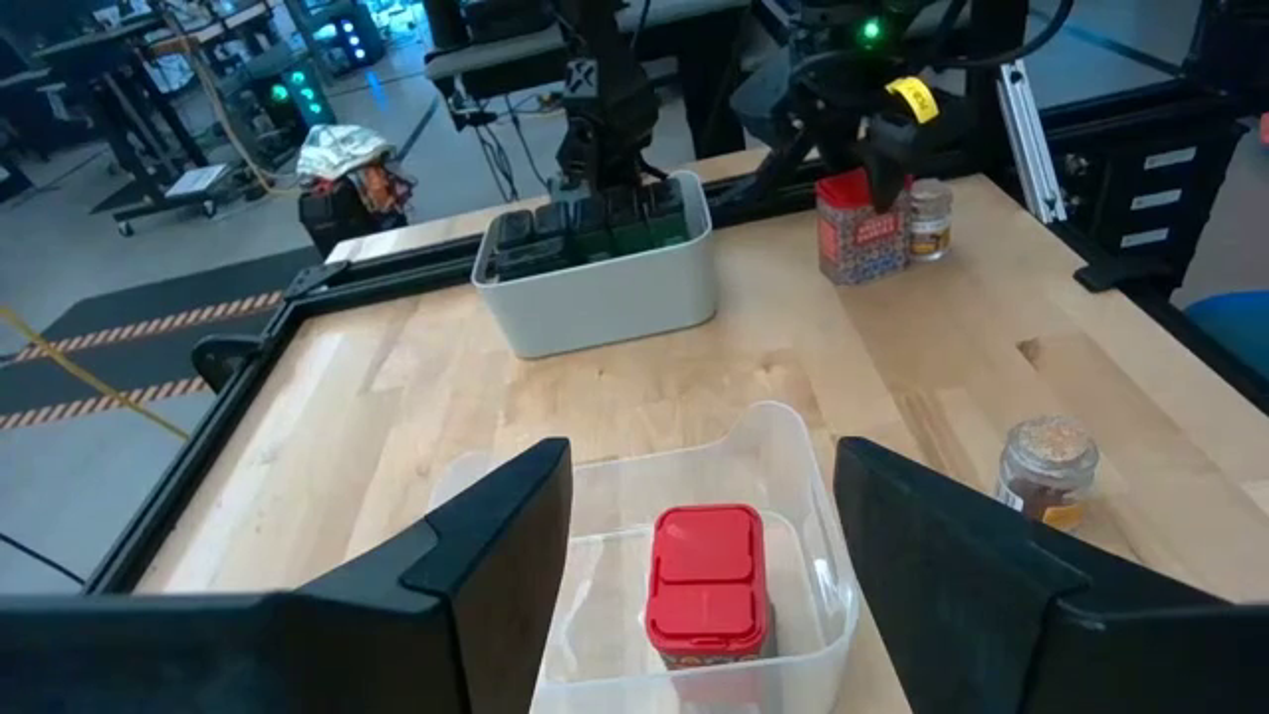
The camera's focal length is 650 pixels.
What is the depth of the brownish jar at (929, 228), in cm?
53.2
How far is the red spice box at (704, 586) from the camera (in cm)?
27.0
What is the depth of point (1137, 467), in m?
0.35
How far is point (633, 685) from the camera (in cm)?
25.2
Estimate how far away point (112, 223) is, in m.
4.16
